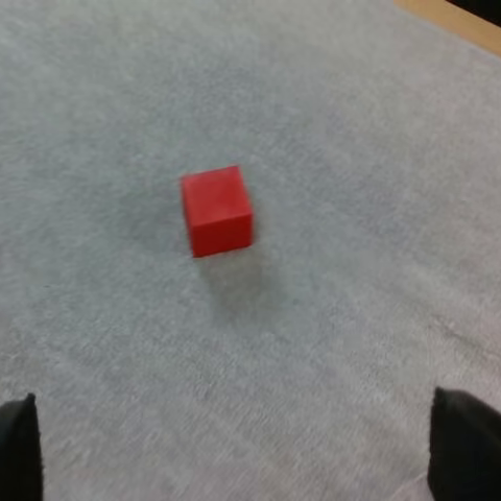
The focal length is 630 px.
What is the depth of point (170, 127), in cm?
48.0
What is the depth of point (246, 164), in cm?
45.9
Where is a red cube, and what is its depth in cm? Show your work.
Pixel: (217, 204)
Edges: (210, 171), (226, 251)
Span in the image = sqrt((226 - 210)^2 + (251 - 171)^2) = 82 px
Real span ≈ 5.3 cm
Distance = focal length * real span / span in the image = 630 * 5.3 / 82 = 40.7 cm
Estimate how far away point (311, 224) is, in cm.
42.9
